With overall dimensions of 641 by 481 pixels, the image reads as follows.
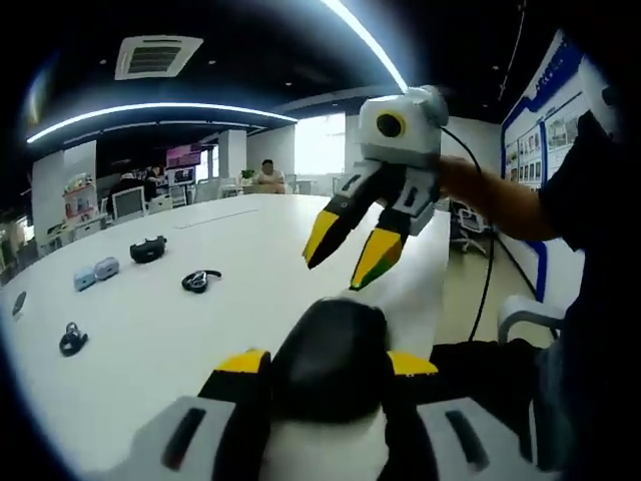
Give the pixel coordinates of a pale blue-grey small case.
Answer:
(85, 280)

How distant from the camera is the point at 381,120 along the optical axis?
152 millimetres

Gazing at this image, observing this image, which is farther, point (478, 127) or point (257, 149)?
point (257, 149)

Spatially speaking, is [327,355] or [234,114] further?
[234,114]

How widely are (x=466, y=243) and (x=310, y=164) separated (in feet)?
13.84

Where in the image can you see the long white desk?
[150, 331]

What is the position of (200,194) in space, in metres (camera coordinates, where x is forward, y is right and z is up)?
(2.462, -1.708, 0.793)

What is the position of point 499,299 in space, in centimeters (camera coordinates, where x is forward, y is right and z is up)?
(132.0, 147.8, -39.3)

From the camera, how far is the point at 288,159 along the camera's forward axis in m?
5.47

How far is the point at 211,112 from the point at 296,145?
8.302ft

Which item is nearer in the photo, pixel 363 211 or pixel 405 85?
pixel 363 211

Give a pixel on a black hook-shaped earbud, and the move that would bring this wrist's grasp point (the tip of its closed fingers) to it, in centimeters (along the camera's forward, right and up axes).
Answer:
[199, 281], offset (7.3, -13.2, 2.0)

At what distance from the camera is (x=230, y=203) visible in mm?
846

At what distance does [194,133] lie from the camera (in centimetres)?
456.4

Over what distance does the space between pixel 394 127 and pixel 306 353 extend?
17.8 centimetres

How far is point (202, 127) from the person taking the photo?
436.8 cm

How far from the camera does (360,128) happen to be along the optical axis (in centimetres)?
17.5

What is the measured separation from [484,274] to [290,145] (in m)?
5.47

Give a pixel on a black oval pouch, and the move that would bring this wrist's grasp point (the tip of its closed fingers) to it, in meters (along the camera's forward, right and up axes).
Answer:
(147, 249), offset (0.128, -0.285, 0.057)

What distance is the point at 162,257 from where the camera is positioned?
10.99 inches

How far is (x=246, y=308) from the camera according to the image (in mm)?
173
